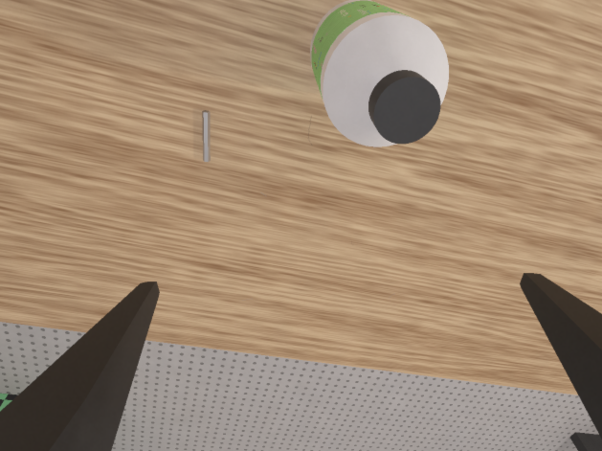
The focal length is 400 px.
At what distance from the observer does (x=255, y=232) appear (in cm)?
38.0

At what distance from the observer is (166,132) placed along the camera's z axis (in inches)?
12.75

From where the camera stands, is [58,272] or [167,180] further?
[58,272]

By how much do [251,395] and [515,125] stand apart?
67.29 inches

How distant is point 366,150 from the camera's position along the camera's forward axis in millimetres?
341

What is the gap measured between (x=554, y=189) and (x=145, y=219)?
0.375 m

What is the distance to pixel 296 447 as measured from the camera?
2.027 m

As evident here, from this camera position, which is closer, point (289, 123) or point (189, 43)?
point (189, 43)

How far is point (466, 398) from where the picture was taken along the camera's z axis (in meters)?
1.869

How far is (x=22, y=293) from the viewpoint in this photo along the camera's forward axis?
0.405 m

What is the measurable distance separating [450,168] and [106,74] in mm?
284

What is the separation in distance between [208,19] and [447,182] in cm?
23.4

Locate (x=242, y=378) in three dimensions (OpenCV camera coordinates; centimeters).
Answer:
(-24.9, 65.4, 170.1)

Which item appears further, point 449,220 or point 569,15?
point 449,220

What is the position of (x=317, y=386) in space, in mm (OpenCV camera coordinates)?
(72, 711, 1757)

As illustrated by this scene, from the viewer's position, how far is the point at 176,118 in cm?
31.8

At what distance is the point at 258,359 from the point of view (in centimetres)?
163.8
